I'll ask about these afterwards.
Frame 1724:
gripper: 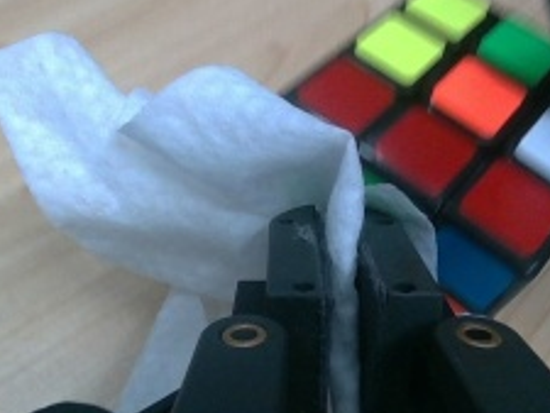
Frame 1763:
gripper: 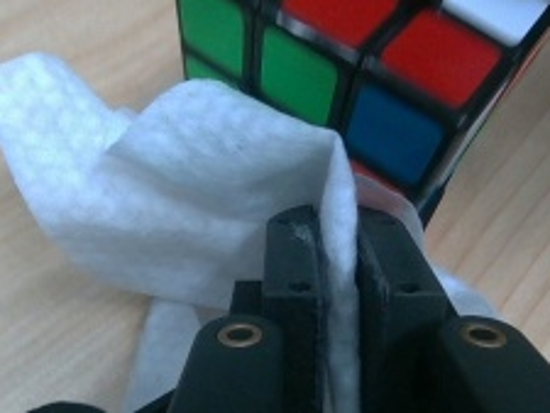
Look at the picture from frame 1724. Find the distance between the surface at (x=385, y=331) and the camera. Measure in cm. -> The distance from the camera to the surface at (x=385, y=331) is 6.7cm.
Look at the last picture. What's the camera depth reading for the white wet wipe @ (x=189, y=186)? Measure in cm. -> Seen from the camera, the white wet wipe @ (x=189, y=186) lies at a depth of 8.6cm.
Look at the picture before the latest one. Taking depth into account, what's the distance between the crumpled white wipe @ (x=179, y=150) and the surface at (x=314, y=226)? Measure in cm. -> The vector from the crumpled white wipe @ (x=179, y=150) to the surface at (x=314, y=226) has a length of 2.4cm.
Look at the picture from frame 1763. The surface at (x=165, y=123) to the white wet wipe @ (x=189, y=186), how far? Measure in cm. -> The direct distance between the surface at (x=165, y=123) and the white wet wipe @ (x=189, y=186) works out to 1.1cm.
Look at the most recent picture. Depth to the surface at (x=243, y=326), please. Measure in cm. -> From the lens, the surface at (x=243, y=326) is about 6.4cm away.
